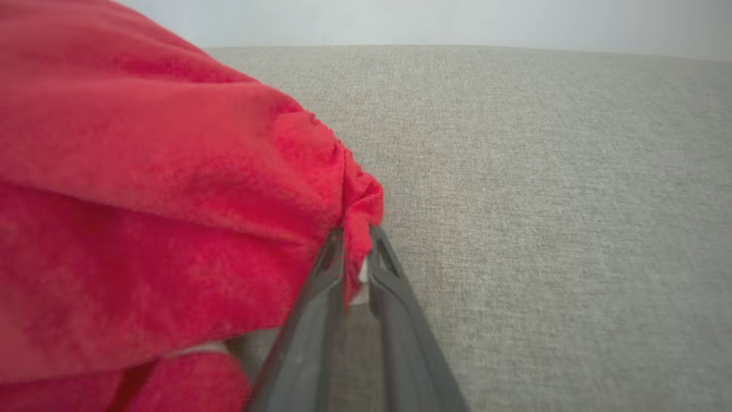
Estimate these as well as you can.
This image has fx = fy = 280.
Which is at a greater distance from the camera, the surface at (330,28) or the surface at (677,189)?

The more distant is the surface at (330,28).

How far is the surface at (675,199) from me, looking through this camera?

Depth: 11.5cm.

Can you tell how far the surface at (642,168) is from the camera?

It's roughly 12.5cm from the lens.

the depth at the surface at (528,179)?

The camera is 12.5cm from the surface at (528,179).

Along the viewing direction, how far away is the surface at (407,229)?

Roughly 11.4cm.

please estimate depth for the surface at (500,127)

Approximately 14.6cm.

